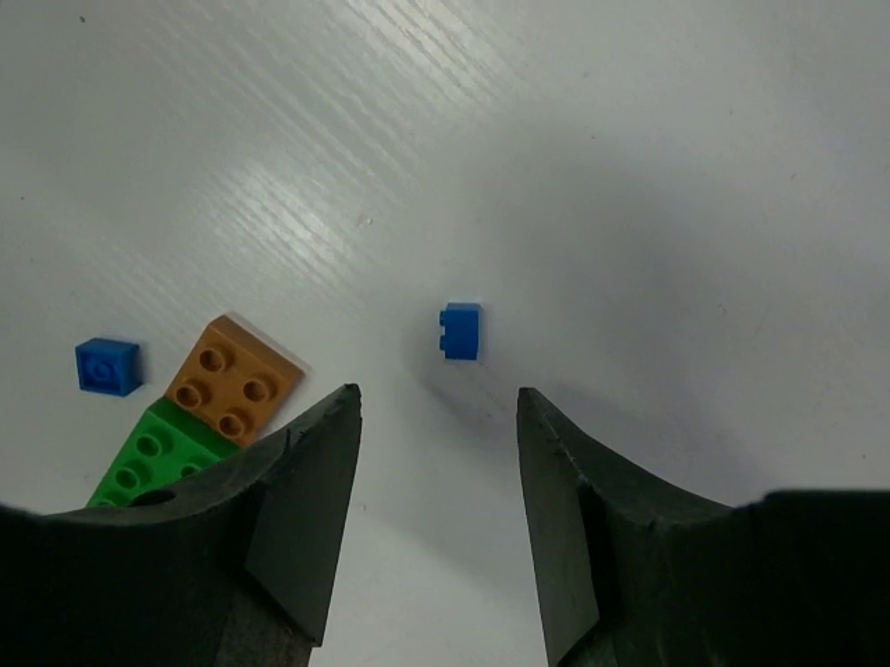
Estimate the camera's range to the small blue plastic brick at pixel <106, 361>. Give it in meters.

approximately 0.177 meters

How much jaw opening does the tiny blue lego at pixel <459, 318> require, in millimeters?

approximately 10 millimeters

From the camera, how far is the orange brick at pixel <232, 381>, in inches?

approximately 6.8 inches

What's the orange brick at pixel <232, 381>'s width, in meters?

approximately 0.032 meters

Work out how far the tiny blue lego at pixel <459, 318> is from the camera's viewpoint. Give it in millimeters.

approximately 163 millimeters

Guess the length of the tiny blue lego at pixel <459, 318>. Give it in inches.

approximately 0.7 inches

